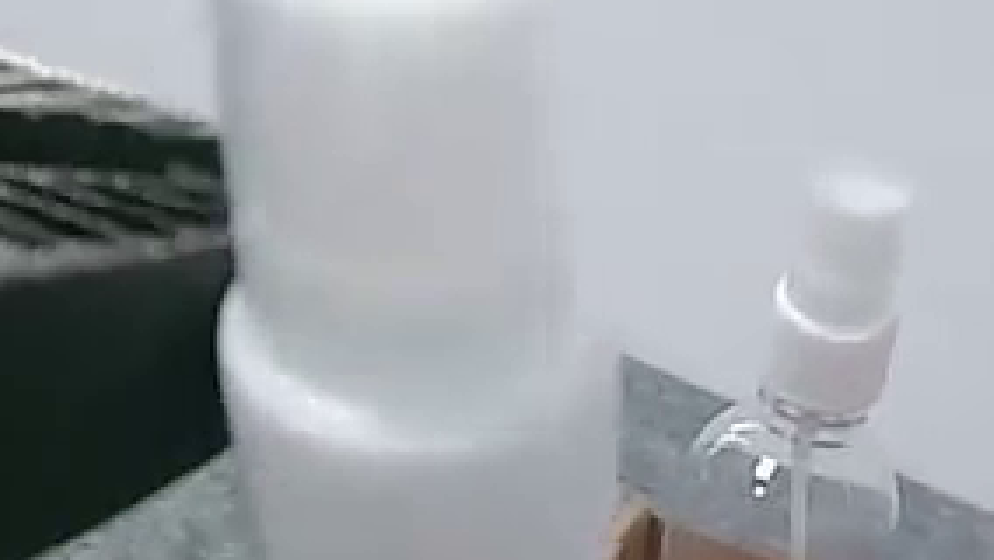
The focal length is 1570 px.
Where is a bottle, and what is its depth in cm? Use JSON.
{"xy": [789, 484], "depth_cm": 29.0}
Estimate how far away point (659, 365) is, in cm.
55.2
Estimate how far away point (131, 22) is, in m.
0.65
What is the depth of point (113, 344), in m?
0.08
